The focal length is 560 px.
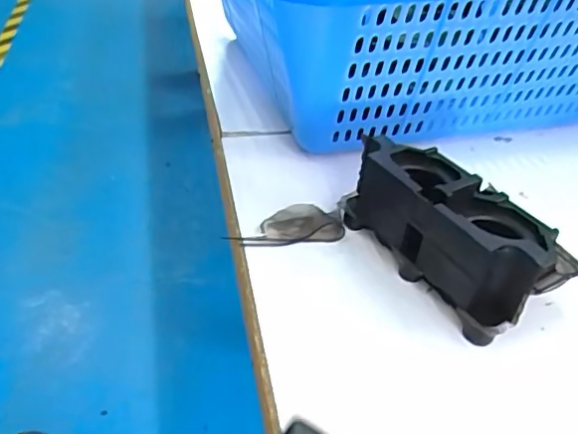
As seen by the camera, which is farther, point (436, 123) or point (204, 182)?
point (204, 182)

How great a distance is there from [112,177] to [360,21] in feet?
4.963

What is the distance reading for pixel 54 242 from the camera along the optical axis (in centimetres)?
138.5

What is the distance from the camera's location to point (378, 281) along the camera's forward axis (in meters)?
0.287

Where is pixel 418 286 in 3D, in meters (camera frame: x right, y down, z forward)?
(0.063, 0.034, 0.277)

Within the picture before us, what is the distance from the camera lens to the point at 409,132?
35.4 centimetres

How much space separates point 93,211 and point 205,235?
321 millimetres

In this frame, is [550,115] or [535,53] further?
[550,115]

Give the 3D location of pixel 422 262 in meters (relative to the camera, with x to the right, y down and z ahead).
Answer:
(0.061, 0.021, 0.259)

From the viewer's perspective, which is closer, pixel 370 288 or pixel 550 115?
pixel 370 288

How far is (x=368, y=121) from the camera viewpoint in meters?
0.334

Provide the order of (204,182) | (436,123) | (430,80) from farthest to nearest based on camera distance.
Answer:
1. (204,182)
2. (436,123)
3. (430,80)

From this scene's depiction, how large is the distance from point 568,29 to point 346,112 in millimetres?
133

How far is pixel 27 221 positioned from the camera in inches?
56.44

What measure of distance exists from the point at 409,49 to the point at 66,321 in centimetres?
110.8

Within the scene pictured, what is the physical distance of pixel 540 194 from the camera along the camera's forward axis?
0.389 metres

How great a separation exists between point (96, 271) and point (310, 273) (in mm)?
1141

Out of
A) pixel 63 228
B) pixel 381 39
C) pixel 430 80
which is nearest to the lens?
pixel 381 39

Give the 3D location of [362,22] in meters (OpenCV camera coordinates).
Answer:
(0.035, -0.093, 0.269)

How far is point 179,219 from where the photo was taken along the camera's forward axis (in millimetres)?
1559

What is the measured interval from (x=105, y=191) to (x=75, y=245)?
0.947 ft

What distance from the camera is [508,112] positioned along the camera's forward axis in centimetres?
36.8

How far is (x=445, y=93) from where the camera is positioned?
335 mm
